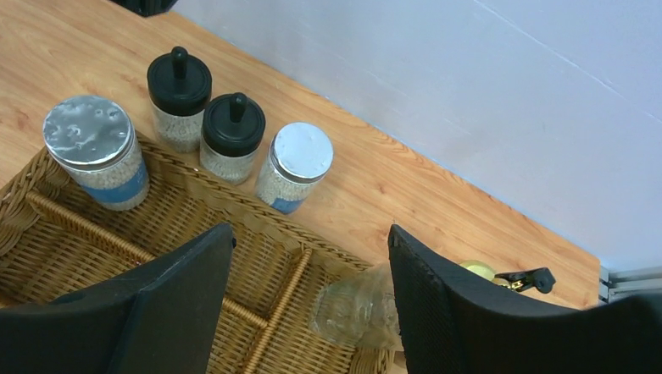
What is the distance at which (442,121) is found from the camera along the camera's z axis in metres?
0.495

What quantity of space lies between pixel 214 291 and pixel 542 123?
0.440m

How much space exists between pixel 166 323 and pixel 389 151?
483mm

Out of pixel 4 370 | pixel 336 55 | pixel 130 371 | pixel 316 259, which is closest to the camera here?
pixel 4 370

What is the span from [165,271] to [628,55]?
427mm

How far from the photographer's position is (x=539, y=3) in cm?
33.1

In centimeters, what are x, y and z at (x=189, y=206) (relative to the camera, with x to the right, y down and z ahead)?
(-16.3, 2.3, 41.3)

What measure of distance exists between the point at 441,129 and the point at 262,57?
0.273m

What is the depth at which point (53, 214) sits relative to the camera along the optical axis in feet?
1.084

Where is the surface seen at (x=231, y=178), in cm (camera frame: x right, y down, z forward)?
(-11.4, -1.0, 41.6)

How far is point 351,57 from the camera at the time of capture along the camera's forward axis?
46.1cm

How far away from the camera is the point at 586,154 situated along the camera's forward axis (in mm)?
448

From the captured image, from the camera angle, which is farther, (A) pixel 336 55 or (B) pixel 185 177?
(A) pixel 336 55

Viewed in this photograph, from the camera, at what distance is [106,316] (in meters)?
0.064

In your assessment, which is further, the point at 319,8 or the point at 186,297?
the point at 319,8

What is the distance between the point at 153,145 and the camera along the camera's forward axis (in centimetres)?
37.0

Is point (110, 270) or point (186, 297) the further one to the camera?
point (110, 270)

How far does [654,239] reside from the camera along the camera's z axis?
52.7 centimetres

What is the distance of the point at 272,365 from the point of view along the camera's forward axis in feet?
1.266

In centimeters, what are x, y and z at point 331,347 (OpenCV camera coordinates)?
(0.1, 18.3, 41.5)

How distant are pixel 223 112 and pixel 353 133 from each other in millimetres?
228

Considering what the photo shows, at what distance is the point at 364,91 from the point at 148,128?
284mm

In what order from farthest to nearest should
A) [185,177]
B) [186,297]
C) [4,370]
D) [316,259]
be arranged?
[316,259]
[185,177]
[186,297]
[4,370]
